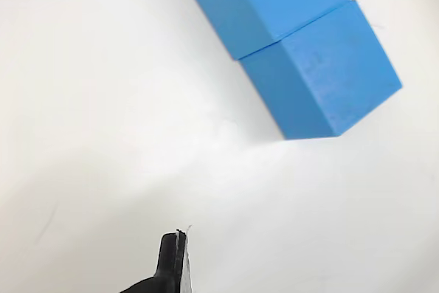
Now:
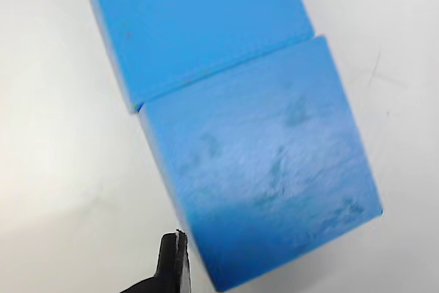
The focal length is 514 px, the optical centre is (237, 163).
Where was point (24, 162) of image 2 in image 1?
[154, 106]
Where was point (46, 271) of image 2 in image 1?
[180, 183]
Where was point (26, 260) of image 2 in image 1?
[163, 178]
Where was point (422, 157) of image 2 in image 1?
[396, 71]
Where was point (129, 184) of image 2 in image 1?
[229, 109]
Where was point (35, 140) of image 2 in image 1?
[159, 90]
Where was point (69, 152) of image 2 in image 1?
[185, 94]
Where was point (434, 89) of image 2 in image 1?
[395, 28]
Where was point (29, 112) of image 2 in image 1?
[151, 71]
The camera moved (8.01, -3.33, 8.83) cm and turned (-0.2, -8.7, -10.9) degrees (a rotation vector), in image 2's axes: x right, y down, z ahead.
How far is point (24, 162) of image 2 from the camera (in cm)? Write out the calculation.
Match in image 1: (154, 106)
Lens distortion: too large to triangulate
Depth ≈ 17.0 cm
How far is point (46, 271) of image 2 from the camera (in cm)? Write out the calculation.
Match in image 1: (180, 183)
Lens distortion: too large to triangulate
Depth ≈ 17.3 cm
